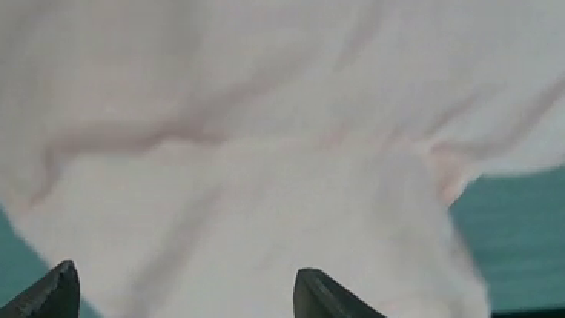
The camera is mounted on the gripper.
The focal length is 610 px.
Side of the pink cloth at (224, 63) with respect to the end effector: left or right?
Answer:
Right
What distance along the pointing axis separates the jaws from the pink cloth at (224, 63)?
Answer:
Approximately 13.5 cm
